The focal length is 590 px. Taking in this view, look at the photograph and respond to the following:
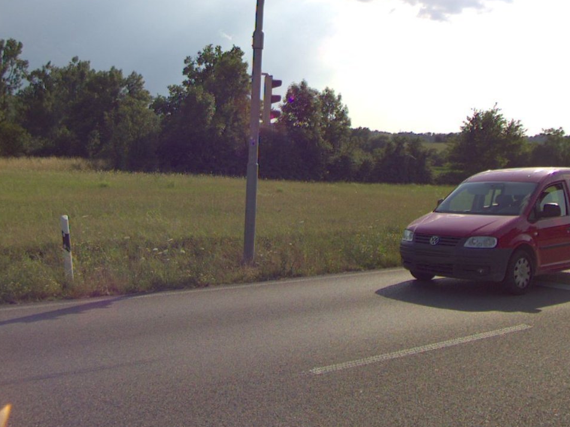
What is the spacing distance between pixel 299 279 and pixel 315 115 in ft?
166

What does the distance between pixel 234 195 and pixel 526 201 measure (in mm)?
9595

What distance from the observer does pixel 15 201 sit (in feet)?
42.8

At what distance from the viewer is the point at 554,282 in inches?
381

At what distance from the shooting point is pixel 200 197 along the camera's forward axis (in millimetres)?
17303

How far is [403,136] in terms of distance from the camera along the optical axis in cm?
6617

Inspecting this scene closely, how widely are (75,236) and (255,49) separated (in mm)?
4345

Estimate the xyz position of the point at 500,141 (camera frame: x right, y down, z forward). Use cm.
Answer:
(2548, -841, 7402)

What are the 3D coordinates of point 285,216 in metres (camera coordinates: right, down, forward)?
(-0.03, 0.05, 14.66)

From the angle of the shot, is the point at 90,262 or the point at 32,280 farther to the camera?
the point at 90,262

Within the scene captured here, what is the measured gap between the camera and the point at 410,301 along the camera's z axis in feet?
26.2

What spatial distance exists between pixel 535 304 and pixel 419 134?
6043 cm

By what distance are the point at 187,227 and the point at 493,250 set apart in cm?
554

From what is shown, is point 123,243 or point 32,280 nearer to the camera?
point 32,280

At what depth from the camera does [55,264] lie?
863cm

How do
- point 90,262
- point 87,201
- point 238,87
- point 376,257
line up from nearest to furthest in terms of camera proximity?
point 90,262 → point 376,257 → point 87,201 → point 238,87

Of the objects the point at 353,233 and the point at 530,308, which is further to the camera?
the point at 353,233

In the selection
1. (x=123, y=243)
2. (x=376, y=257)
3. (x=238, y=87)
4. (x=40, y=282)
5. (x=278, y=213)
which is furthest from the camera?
(x=238, y=87)

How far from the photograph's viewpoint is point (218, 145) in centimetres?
5339

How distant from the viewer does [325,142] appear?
191 ft

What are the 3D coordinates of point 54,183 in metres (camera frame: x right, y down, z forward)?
(-7.24, -0.88, 17.75)

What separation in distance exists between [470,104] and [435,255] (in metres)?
70.0

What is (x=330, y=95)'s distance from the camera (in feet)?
212
